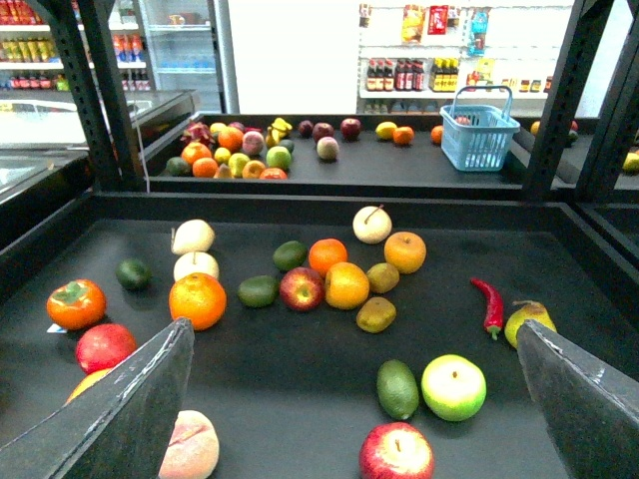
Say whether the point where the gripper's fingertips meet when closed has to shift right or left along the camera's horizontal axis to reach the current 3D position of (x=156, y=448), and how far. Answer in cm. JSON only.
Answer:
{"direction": "left", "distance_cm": 4.2}

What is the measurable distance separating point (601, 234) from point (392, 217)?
45.3 centimetres

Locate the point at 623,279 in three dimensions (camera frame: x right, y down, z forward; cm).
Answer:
(55.4, 6.5, 71.8)

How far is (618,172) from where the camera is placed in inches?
36.74

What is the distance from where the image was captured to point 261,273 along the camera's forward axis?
826 mm

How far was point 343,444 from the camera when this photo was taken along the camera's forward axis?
50.6 centimetres

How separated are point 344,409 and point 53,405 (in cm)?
41.2

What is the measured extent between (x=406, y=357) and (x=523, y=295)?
0.29m

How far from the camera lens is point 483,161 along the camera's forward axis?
1355 mm

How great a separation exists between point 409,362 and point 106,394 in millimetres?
595

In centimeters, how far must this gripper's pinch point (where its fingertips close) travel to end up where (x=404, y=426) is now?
41.3

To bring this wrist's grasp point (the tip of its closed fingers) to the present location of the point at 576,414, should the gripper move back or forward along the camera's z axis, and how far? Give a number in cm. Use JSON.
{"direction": "back", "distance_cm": 2.1}

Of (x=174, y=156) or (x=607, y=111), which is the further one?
(x=174, y=156)

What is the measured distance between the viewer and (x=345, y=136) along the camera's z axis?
5.632 feet

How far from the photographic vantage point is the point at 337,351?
638 mm

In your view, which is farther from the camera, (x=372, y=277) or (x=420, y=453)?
(x=372, y=277)

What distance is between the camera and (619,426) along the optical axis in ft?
0.23

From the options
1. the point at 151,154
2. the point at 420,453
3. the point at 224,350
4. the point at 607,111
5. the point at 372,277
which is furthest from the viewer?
the point at 151,154

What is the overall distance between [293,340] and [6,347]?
47.2cm

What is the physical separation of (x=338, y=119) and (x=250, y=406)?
1.56m

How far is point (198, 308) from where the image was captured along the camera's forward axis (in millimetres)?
643

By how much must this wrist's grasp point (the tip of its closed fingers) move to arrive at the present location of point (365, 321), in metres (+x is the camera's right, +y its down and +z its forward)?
(0.069, 0.106, 0.561)

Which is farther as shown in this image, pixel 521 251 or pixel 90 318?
pixel 521 251

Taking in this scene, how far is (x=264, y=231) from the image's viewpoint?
3.202 feet

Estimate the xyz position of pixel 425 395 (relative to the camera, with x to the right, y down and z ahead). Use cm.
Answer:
(14.1, 20.2, 52.8)

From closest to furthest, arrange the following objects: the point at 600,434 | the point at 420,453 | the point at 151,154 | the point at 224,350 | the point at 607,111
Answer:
the point at 600,434 → the point at 420,453 → the point at 224,350 → the point at 607,111 → the point at 151,154

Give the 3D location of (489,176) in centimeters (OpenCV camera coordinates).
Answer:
(57.2, -23.1, 133.2)
